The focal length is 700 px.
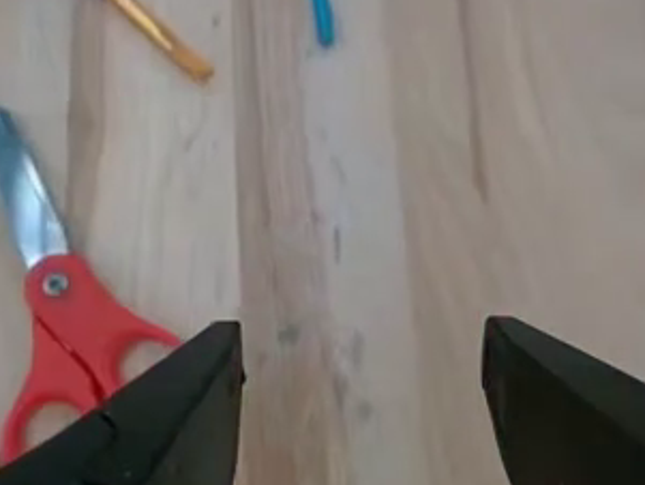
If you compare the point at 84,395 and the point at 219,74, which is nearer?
the point at 84,395

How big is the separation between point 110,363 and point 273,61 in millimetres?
100

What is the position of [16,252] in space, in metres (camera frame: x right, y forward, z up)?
(-0.085, 0.188, -0.003)

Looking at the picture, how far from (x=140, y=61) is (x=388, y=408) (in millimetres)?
124

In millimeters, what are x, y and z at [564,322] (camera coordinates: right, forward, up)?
(69, 202, -23)

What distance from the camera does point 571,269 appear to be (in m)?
0.206

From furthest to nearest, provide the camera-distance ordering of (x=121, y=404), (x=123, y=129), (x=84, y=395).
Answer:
(x=123, y=129) → (x=84, y=395) → (x=121, y=404)

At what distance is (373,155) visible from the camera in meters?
0.207

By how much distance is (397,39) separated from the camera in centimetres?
21.7

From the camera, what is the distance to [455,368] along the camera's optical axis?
0.196 meters

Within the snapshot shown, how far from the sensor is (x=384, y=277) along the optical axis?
0.653ft

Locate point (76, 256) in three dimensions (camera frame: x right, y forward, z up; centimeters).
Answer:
(-6.7, 18.6, -0.4)

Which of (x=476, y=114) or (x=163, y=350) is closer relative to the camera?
(x=163, y=350)

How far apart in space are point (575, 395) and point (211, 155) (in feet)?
0.468

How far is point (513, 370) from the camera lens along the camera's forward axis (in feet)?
0.311

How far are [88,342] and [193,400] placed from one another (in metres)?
0.114

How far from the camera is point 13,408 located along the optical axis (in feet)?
0.581

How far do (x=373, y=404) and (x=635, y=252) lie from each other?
0.091m

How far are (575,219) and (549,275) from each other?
0.019 m

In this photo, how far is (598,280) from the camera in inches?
8.13

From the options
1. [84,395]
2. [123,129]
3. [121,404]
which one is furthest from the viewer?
[123,129]

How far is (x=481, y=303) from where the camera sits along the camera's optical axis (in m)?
0.201
